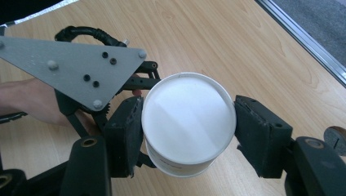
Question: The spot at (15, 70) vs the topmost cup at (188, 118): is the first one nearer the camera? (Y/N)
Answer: N

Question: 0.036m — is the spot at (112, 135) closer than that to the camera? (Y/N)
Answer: N

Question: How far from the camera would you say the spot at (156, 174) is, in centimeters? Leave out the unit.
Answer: 28.4

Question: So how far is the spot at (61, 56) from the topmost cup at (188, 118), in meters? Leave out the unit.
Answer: 0.100

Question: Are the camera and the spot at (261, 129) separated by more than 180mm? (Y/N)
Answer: N

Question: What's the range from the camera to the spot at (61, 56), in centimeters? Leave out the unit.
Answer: 12.4

